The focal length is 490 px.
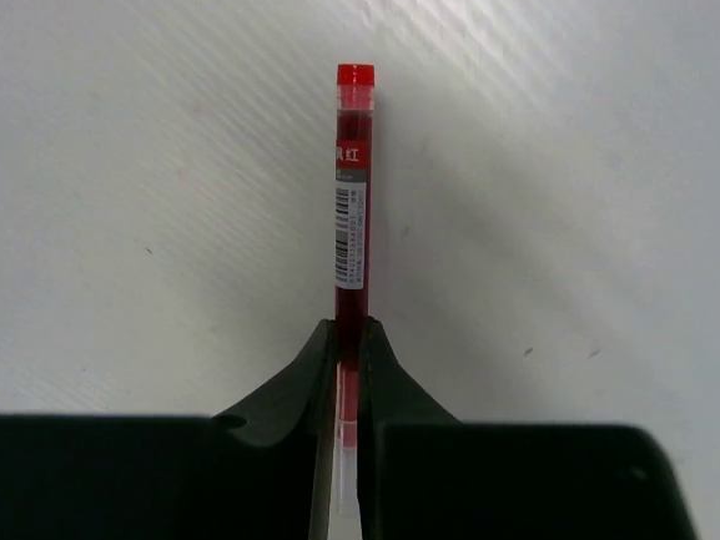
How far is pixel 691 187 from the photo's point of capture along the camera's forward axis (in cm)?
15.1

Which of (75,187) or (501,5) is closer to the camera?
(501,5)

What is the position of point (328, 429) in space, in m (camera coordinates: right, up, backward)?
(-0.007, -0.034, -0.104)

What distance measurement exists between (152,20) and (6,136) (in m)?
0.066

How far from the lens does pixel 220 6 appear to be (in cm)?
14.6

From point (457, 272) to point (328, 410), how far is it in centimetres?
8.0

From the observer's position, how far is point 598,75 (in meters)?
0.143

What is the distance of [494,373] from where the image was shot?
181 mm

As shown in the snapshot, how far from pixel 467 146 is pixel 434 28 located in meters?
0.036

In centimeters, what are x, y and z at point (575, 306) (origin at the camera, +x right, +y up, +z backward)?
(7.6, -1.3, -16.8)

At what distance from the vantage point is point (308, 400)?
0.281ft

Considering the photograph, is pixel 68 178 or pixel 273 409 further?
pixel 68 178

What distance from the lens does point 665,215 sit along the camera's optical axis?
155 millimetres

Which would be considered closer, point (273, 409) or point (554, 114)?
point (273, 409)

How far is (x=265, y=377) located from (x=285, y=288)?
0.039 m

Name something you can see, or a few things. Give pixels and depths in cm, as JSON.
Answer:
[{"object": "red pen", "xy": [351, 208], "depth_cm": 12.9}]

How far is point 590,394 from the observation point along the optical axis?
0.180m

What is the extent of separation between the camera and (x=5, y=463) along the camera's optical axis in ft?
0.106
